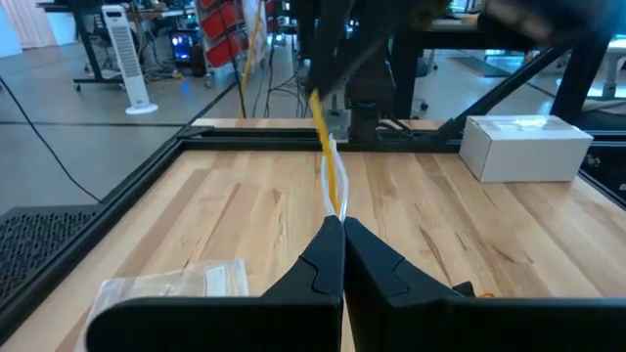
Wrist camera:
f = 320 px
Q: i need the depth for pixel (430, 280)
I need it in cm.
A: It's 6.4 centimetres away.
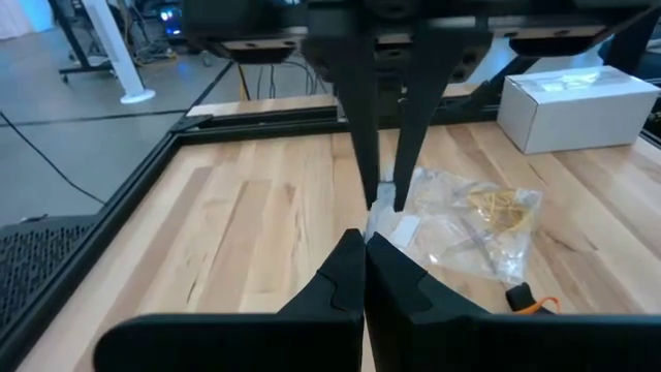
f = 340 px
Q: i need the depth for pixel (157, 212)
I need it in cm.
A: It's 44.3 centimetres away.
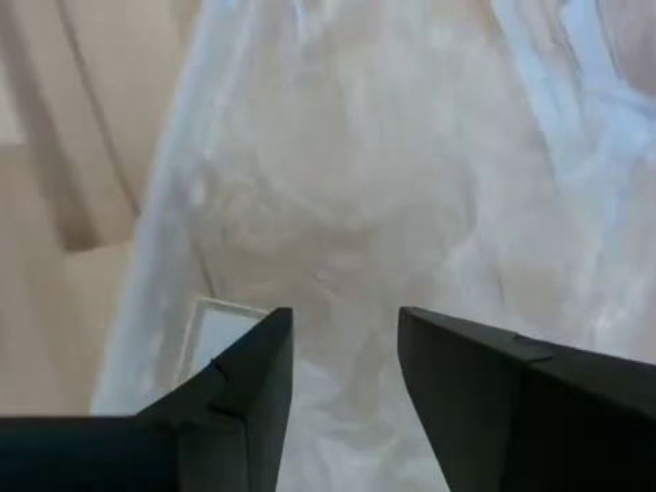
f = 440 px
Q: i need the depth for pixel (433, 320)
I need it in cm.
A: It's 9.4 centimetres away.
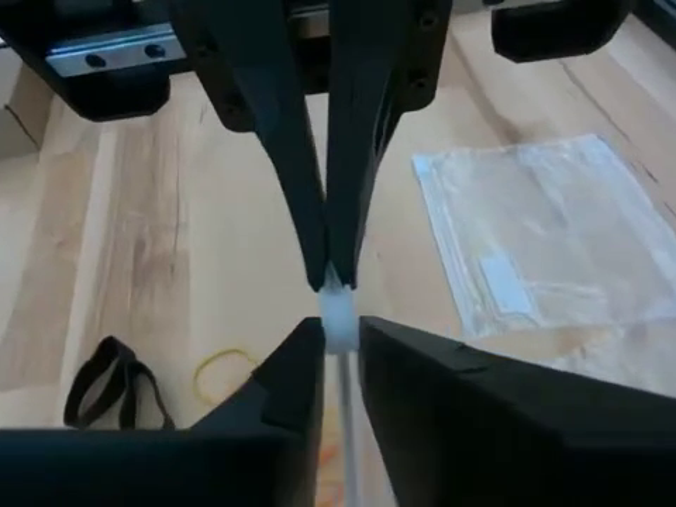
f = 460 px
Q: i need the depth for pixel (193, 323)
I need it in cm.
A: It's 29.7 centimetres away.
